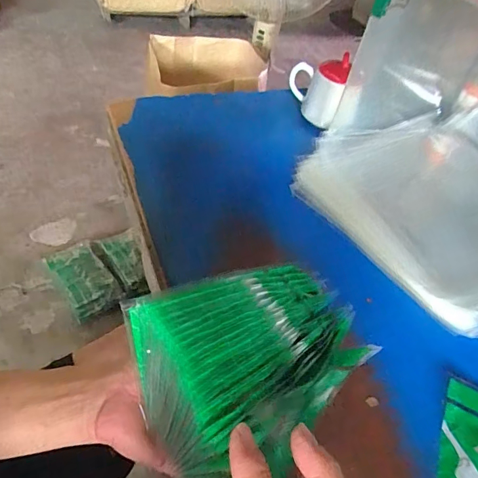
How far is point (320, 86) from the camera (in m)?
0.694
